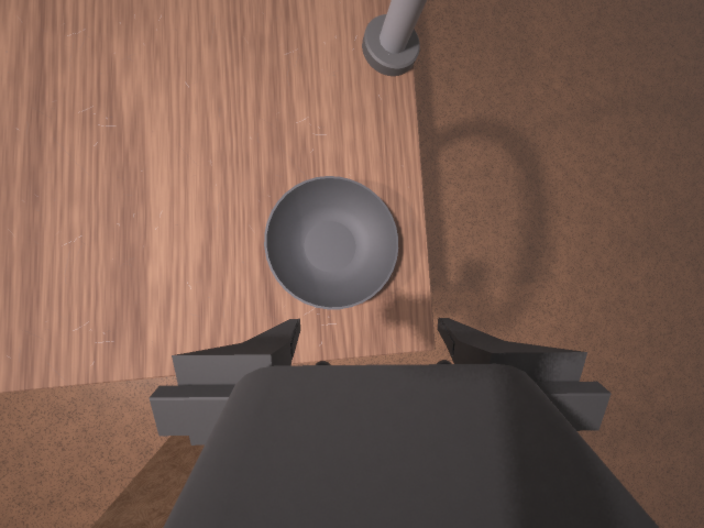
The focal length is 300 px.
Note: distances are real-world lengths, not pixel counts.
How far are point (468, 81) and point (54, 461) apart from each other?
2.46 meters

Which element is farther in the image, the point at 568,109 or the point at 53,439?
the point at 568,109

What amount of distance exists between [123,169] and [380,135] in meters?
0.36

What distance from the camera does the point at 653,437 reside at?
1608mm

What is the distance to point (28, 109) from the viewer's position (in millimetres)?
385

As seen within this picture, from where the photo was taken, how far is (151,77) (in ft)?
1.36

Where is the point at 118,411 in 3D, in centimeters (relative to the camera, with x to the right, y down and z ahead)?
(-90.5, 57.3, 117.1)

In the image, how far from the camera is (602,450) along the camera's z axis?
1544mm

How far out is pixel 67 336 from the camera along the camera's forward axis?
0.37 meters

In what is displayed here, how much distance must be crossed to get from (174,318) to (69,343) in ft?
0.39

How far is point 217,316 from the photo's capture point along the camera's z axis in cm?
40.3

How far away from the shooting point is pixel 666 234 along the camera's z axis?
1.75m

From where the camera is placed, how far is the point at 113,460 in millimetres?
1154

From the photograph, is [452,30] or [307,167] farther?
[452,30]

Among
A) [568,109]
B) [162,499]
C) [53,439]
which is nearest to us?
[162,499]

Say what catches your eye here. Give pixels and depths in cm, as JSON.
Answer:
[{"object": "bowl", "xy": [331, 242], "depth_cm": 43.6}]

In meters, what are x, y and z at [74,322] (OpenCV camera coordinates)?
(-0.342, 0.072, 0.372)

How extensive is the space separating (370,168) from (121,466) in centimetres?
146.8
